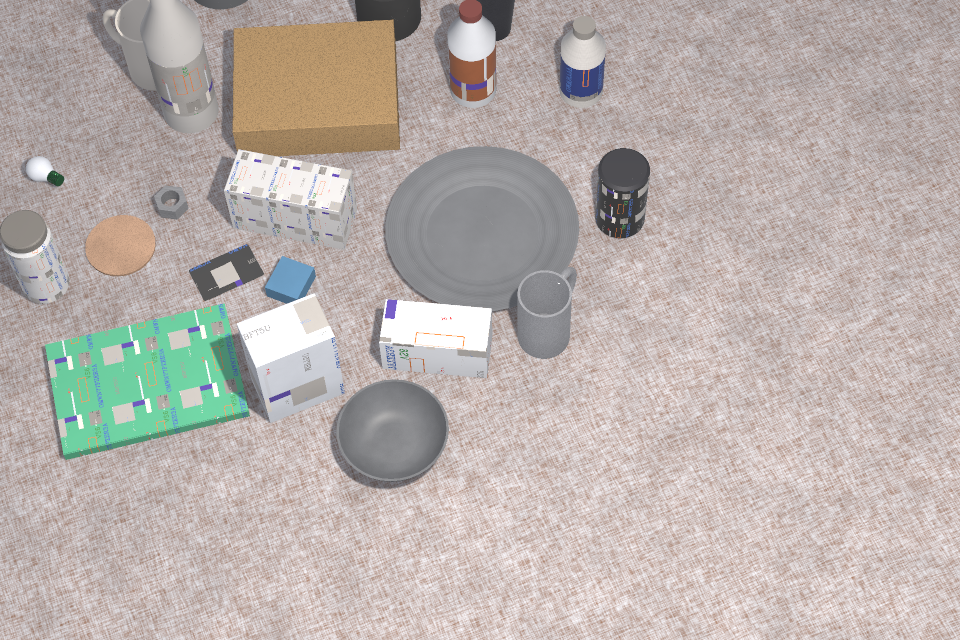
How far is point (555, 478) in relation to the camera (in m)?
2.33

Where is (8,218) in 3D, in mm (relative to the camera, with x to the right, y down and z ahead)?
(-588, -127, 2355)

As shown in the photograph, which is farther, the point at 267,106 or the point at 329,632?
the point at 267,106

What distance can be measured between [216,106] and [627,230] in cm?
59.2

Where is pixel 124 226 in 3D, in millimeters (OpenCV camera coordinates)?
(-472, -124, 2507)

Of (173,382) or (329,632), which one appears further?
(173,382)

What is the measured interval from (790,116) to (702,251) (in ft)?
0.82

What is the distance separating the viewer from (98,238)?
249.9 centimetres

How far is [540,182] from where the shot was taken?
2519mm

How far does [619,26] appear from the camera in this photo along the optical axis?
265.9 cm

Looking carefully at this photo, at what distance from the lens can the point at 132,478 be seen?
233.4 cm

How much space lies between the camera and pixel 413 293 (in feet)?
8.05

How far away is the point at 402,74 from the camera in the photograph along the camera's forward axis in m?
2.62

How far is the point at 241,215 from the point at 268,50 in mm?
251

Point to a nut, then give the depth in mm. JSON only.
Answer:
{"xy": [169, 195], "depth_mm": 2524}

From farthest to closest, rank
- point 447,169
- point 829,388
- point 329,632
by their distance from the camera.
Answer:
1. point 447,169
2. point 829,388
3. point 329,632

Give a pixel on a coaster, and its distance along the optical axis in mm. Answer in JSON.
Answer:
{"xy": [120, 245], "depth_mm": 2493}

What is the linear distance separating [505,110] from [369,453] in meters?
0.55

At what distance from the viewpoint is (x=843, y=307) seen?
2.43 metres
